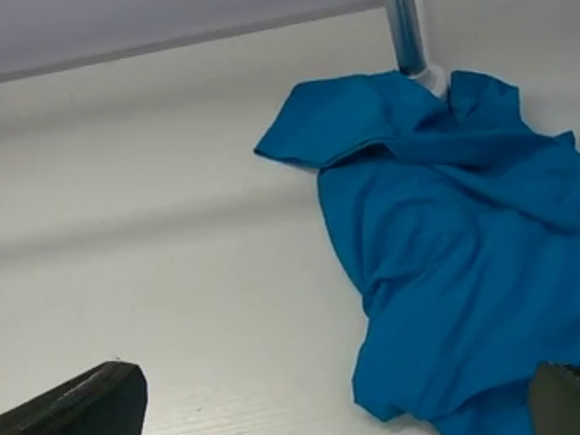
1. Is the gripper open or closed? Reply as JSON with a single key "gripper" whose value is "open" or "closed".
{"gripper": "open"}
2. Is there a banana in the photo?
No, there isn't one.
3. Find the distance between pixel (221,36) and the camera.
Somewhere near 0.748 m.
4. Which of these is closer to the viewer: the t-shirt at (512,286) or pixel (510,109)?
Closer: the t-shirt at (512,286)
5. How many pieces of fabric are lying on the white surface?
There is one piece of fabric on the white surface.
